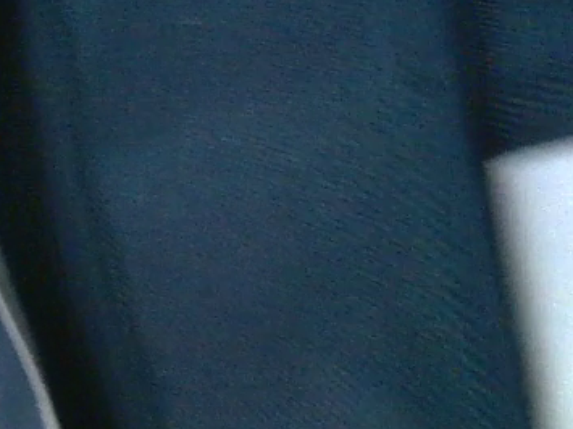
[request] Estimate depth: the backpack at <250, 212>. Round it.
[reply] 6 in
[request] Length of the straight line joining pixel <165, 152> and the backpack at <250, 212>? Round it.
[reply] 1 in
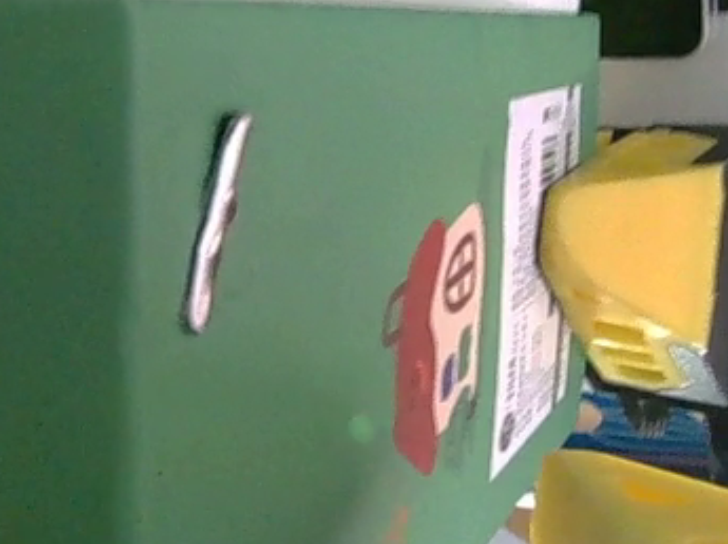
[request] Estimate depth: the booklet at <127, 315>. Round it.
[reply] 2 in
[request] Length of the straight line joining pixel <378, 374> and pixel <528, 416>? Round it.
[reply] 3 in
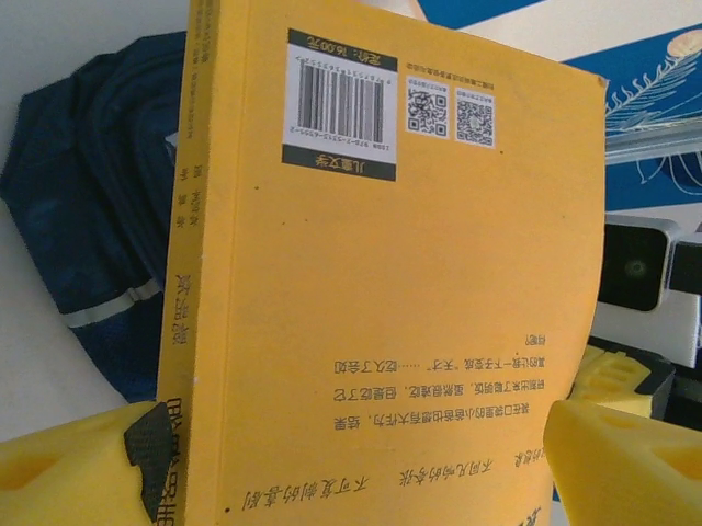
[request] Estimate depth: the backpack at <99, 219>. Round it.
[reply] 10 in
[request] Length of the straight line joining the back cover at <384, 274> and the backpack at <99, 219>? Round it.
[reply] 9 in
